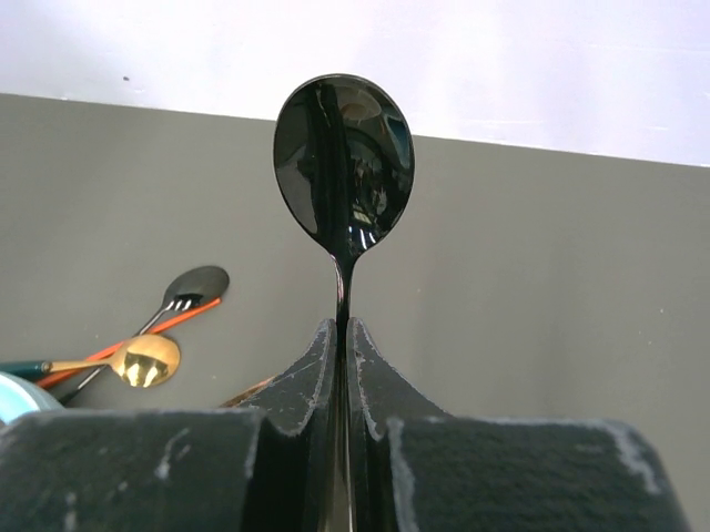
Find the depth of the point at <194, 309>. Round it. It's 14 in away.
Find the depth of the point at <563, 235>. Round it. It's 14 in away.
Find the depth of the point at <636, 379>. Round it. It's 12 in away.
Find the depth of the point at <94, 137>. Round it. It's 18 in away.
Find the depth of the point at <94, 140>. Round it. It's 18 in away.
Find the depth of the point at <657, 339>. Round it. It's 12 in away.
